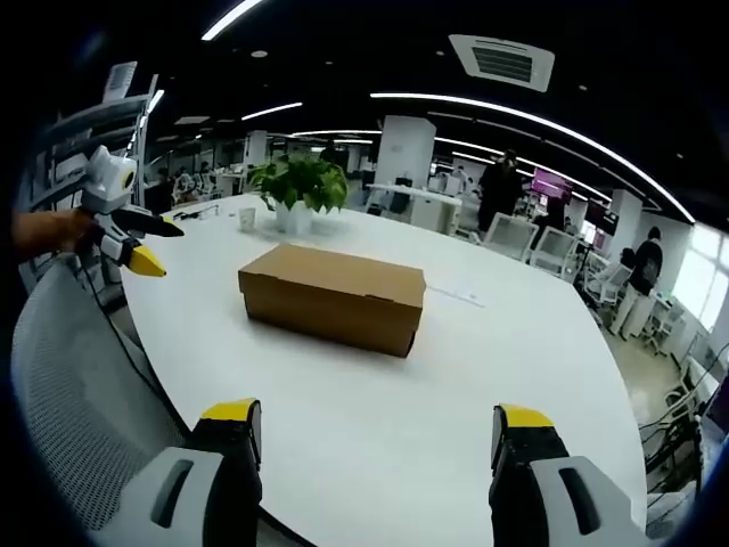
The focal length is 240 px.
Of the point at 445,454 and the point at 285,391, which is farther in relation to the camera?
the point at 285,391

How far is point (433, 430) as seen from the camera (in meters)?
0.259

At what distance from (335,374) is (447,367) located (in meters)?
0.175

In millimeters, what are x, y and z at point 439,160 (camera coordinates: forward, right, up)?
(5560, 1688, 3539)

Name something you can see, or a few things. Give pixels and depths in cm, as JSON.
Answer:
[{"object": "plant", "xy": [299, 188], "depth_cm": 71.7}]

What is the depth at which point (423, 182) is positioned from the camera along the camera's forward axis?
17.588 feet

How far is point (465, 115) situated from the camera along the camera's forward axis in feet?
12.861

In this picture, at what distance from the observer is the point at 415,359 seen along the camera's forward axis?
371mm

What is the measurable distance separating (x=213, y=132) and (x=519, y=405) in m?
7.261

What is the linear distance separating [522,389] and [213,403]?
460 millimetres

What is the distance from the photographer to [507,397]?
0.311m

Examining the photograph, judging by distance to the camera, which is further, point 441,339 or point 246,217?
point 246,217

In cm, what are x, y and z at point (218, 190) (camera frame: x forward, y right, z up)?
(443.0, -371.3, 241.7)

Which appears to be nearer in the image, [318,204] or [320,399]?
[320,399]

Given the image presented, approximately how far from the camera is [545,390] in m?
0.322

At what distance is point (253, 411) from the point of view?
0.285 ft

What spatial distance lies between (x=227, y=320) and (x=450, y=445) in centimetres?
40.6

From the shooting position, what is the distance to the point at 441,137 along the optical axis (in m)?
5.222
